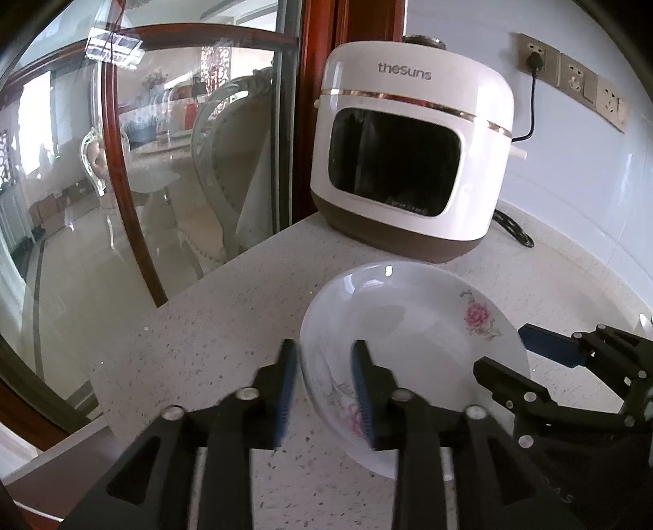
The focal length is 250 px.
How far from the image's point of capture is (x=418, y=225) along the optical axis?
7.46 inches

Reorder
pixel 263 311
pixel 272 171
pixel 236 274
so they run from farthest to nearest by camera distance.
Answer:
pixel 272 171
pixel 236 274
pixel 263 311

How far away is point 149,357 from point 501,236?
0.468 meters

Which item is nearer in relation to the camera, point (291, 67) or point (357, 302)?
point (357, 302)

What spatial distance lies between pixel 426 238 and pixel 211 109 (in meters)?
0.332

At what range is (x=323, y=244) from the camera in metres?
0.250

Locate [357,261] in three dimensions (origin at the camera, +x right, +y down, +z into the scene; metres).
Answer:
(0.034, -0.017, 0.230)

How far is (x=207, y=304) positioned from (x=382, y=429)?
0.524 ft

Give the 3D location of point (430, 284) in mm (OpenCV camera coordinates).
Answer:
(74, 3, 158)

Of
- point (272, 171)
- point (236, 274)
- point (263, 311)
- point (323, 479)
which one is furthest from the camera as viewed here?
point (272, 171)

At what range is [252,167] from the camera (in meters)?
0.398

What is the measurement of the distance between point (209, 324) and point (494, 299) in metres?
0.259

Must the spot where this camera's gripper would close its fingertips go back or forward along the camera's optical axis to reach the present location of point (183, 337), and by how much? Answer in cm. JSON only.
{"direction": "forward", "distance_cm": 2.4}

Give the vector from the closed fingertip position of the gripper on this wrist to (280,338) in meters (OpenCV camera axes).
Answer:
(-0.026, 0.004, 0.031)

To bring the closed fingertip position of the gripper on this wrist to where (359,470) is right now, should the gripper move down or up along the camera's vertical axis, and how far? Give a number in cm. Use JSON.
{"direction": "down", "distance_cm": 6.3}

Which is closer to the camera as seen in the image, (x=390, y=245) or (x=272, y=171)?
(x=390, y=245)

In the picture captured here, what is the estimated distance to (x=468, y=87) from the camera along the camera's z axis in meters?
0.116

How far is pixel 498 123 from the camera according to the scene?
0.431 ft

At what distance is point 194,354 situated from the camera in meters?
0.146

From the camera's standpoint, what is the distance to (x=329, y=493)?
0.090m

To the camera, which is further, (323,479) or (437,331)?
(437,331)

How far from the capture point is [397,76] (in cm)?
12.9

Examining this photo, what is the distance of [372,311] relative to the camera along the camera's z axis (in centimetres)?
15.9

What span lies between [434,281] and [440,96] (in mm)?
134

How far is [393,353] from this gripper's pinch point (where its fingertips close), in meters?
0.053

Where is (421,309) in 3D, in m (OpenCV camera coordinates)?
(0.069, 0.020, 0.162)

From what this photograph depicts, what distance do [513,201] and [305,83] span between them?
1.289 feet
